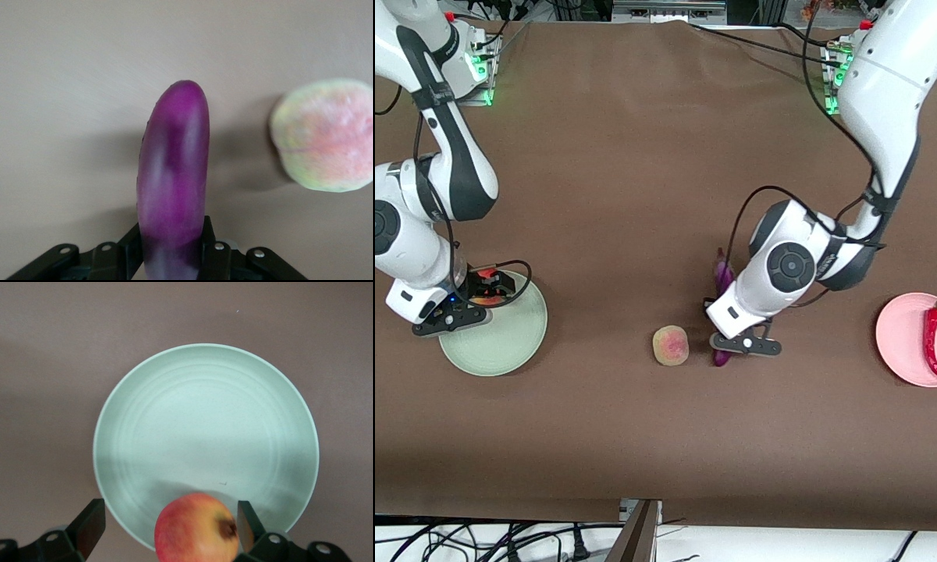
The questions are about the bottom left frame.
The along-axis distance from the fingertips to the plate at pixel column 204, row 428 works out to 0.087 meters.
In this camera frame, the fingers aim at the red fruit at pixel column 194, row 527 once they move down.
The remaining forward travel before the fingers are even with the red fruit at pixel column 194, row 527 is 0.019 meters.
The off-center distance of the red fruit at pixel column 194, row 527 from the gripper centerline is 0.017 meters to the right.
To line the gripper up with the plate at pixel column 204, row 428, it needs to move 0.030 meters to the right.
